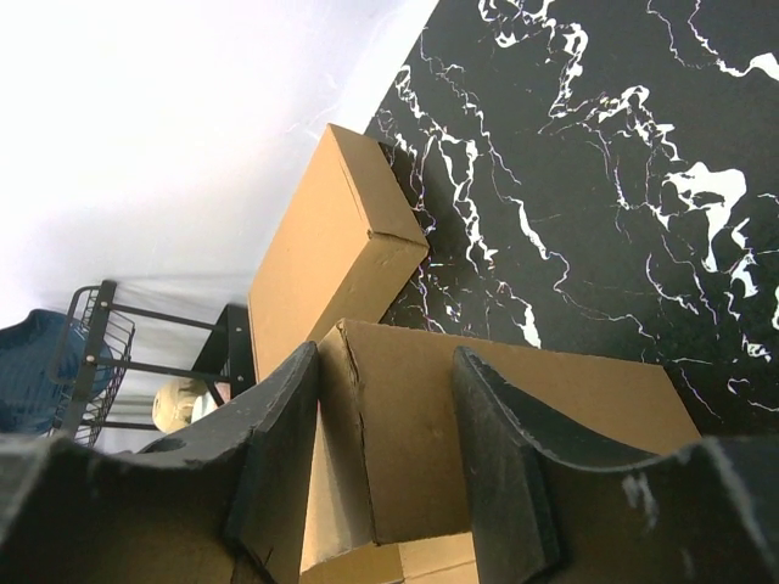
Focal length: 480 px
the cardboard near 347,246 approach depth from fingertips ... 21.6 cm
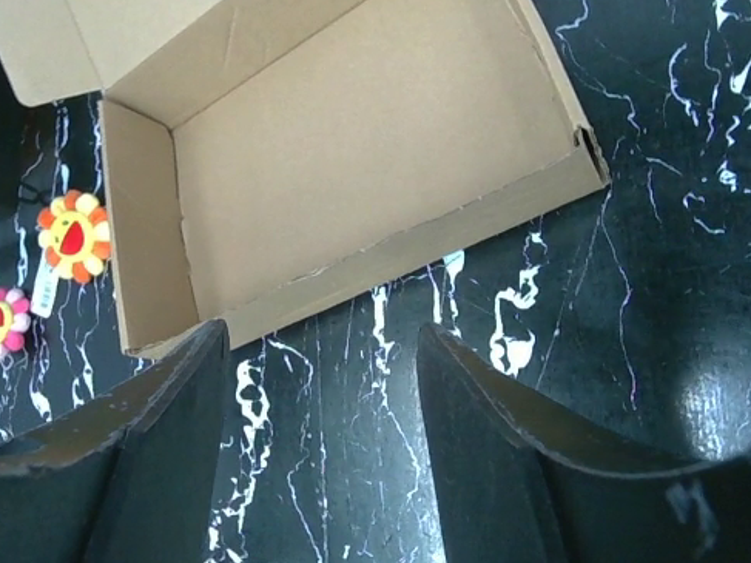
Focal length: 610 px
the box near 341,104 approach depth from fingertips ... 23.7 cm
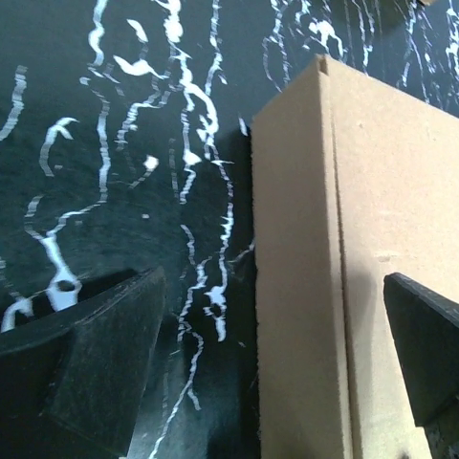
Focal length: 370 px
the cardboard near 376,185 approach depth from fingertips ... 4.5 cm
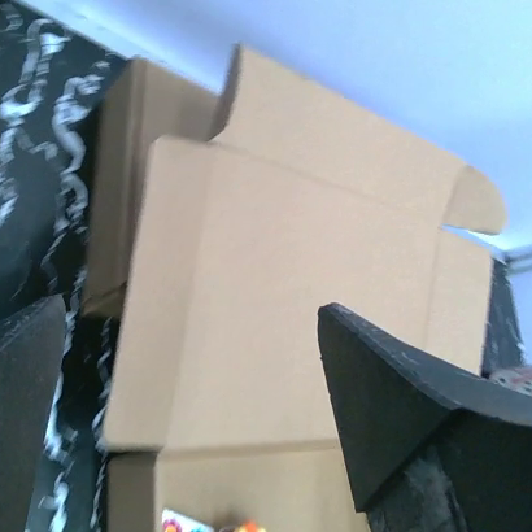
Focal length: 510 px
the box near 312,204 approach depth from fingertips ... 16.8 cm
